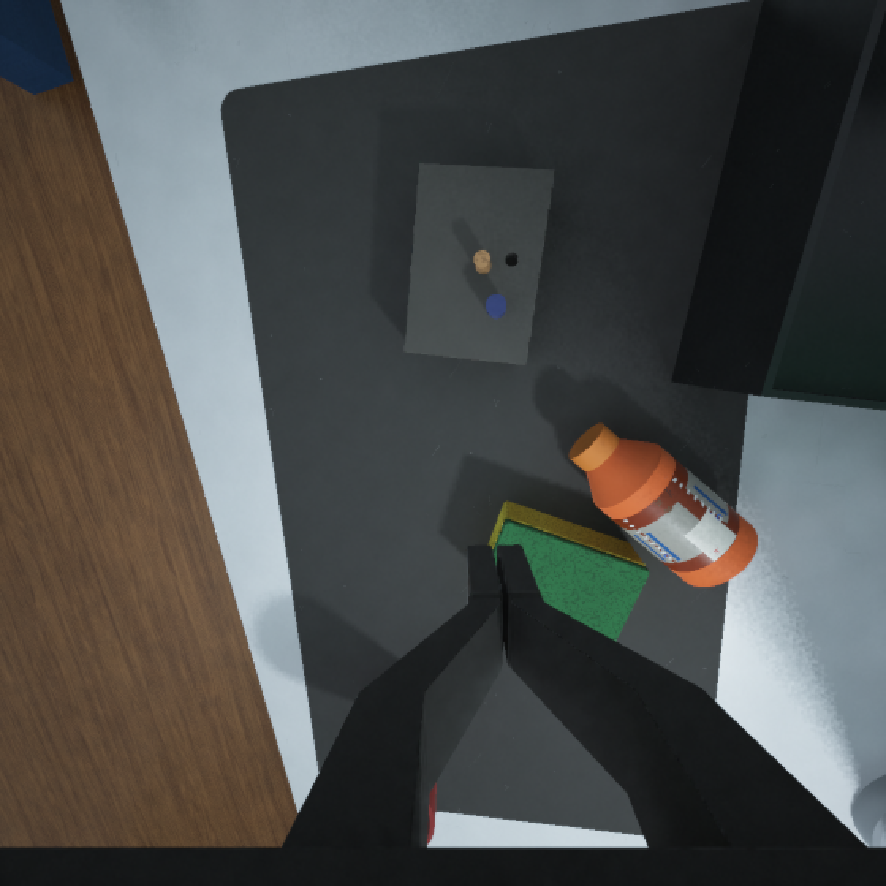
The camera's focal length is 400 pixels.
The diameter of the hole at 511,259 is 0.008 metres.
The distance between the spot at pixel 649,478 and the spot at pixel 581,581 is 0.083 metres.
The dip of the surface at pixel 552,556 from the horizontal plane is 0°.
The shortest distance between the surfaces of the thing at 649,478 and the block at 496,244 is 0.061 metres.
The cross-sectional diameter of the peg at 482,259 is 0.009 metres.
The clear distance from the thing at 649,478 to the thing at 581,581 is 0.008 metres.
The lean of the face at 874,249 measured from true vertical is 90°.
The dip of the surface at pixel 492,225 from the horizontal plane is 0°.
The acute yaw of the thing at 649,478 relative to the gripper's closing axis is 41°.
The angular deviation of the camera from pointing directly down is 15°.
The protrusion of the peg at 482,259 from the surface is 0.017 metres.
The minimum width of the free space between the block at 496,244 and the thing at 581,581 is 0.101 metres.
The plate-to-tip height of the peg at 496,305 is 0.017 metres.
